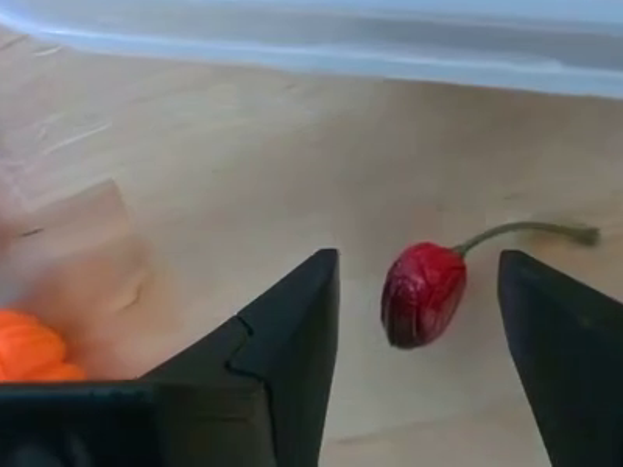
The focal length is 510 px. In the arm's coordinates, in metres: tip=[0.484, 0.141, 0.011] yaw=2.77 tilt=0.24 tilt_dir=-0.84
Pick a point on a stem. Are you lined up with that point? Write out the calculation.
Stem: pixel (581, 234)
Where the gripper would land: (433, 271)
Gap right in the picture ≈ 0.031 m
Gap up in the picture ≈ 0.006 m
Picture right, in the arm's axes = (cos(yaw), sin(yaw)) = (cos(2.77), sin(2.77)) = (-0.932, 0.363)
Picture up, in the arm's axes = (-sin(yaw), cos(yaw)) = (-0.363, -0.932)
Move = gap right * picture right + gap up * picture up = 0.031 * (-0.932, 0.363) + 0.006 * (-0.363, -0.932) = (-0.031, 0.006) m
Target = tip + move = (0.484, 0.141) + (-0.031, 0.006) = (0.453, 0.147) m
Length of the move = sqrt((-0.031)^2 + 0.006^2) = 0.032 m
Lined up (within 0.02 m)? 0.032 >= 0.02, so no
